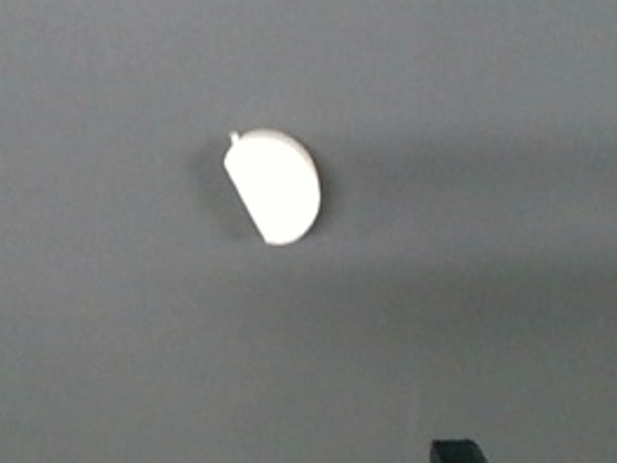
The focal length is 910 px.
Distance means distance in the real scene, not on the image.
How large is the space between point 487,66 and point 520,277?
0.126 meters

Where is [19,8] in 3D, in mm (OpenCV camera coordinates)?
(-164, -127, 494)

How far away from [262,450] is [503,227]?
0.202m

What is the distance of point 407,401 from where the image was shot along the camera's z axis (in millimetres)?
570

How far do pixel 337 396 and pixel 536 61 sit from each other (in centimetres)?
23.1

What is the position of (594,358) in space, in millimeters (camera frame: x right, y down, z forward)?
(169, 75, 564)

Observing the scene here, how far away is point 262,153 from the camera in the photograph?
1.649 feet

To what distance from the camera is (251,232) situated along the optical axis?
536 mm

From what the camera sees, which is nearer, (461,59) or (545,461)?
(461,59)

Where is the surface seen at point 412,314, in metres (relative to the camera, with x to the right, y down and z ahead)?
(0.061, 0.048, 0.553)

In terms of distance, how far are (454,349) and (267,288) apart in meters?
0.118

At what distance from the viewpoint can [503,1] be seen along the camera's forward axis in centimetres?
50.0

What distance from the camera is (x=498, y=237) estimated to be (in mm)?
540

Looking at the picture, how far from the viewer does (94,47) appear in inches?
19.75

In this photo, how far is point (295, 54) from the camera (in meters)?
0.506

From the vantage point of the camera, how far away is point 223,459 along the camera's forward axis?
0.580 meters

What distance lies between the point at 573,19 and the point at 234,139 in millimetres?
199

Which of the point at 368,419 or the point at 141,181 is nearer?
the point at 141,181

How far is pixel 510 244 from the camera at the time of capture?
21.33 inches

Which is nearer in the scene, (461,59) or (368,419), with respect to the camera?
(461,59)

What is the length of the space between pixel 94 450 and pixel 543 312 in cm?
29.0
